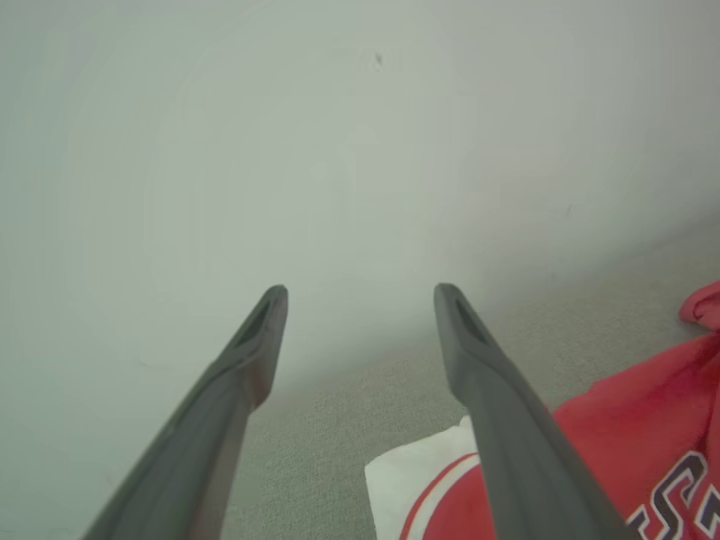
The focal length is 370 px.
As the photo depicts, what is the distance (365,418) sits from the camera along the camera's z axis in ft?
0.989

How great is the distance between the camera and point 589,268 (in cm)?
51.1

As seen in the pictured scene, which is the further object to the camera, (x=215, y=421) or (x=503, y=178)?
(x=503, y=178)

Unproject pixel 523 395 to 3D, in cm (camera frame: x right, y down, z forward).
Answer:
(3.3, 2.5, 7.1)

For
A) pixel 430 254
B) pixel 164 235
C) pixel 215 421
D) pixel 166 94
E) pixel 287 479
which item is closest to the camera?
pixel 215 421

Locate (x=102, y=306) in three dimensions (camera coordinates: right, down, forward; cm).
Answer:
(-31.6, 4.5, 42.9)

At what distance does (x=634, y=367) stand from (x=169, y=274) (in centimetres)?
45.8

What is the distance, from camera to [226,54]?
34.4cm

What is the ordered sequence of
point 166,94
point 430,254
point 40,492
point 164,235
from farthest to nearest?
point 40,492
point 430,254
point 164,235
point 166,94

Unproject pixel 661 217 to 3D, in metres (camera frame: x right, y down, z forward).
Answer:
(0.416, -0.073, 0.491)

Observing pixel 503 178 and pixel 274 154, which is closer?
pixel 274 154

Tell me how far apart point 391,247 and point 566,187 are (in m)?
0.232

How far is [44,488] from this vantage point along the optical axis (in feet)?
1.776

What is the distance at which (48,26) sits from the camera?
1.021 ft

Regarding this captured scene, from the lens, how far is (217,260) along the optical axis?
1.401ft

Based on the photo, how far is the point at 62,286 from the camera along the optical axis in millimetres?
412

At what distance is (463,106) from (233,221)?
284 millimetres

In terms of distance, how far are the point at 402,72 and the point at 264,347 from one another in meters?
0.368

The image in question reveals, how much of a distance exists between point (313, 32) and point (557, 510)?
1.316ft

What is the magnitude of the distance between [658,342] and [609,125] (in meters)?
0.281

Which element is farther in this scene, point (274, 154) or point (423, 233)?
point (423, 233)

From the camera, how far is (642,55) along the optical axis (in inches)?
15.61

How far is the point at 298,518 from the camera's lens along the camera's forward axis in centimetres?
24.4
